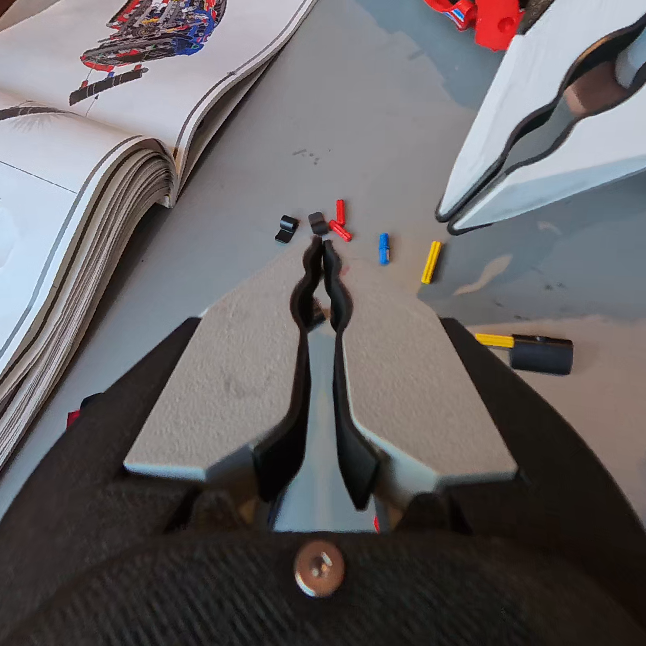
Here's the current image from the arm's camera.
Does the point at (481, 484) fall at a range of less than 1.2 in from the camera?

No

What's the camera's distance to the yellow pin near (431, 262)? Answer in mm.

Approximately 205 mm.

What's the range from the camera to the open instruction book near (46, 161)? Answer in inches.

The open instruction book near (46, 161) sits about 7.4 in away.

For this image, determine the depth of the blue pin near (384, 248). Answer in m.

Estimated at 0.210 m.

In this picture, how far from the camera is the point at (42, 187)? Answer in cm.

Close to 18.5 cm.

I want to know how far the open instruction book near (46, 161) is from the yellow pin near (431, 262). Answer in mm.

192 mm or so.

